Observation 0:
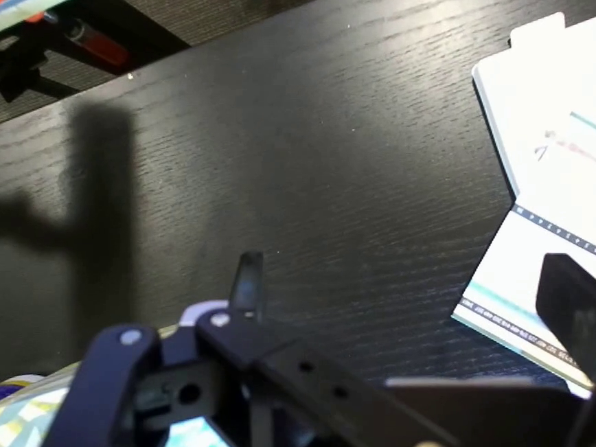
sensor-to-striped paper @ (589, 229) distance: 13.1 inches
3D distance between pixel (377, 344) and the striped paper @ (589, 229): 6.5 inches
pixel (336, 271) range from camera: 14.8 inches
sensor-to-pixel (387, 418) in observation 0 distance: 3.0 inches
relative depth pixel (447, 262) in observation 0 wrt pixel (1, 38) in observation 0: -2.5 inches
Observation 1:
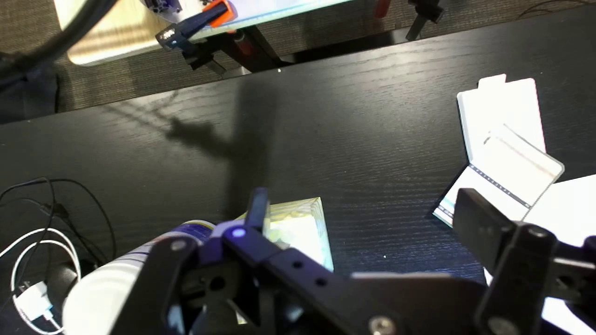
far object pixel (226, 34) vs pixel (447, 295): pixel (226, 34)
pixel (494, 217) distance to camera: 5.1 inches
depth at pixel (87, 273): 22.0 inches
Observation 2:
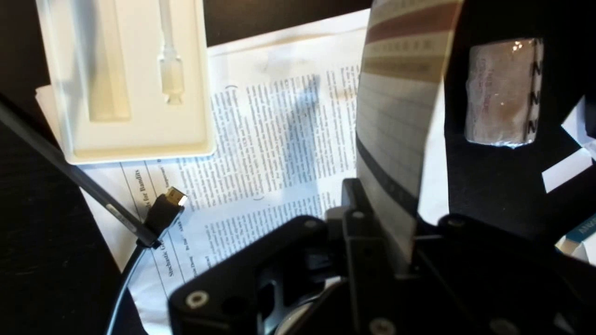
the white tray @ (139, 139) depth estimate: 9.3 inches
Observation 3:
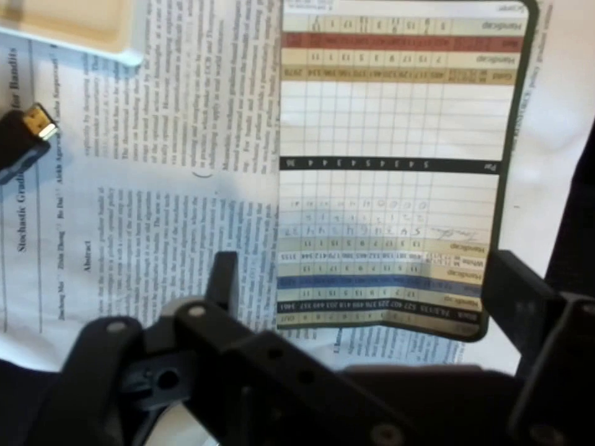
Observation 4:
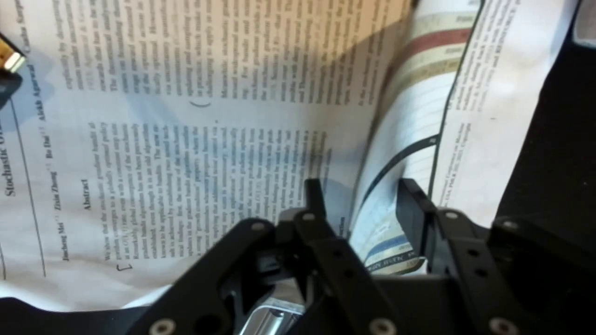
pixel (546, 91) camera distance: 6.9 inches
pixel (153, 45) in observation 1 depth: 19.5 inches
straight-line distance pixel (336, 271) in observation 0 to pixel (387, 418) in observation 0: 11.8 inches
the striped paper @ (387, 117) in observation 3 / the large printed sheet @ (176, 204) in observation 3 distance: 4.1 inches
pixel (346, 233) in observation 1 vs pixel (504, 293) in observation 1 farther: pixel (346, 233) in observation 1
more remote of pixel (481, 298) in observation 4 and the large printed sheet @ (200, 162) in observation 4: the large printed sheet @ (200, 162) in observation 4
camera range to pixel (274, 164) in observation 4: 6.6 inches
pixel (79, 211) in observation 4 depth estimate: 6.4 inches
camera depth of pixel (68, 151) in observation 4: 5.9 inches
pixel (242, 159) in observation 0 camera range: 15.1 inches
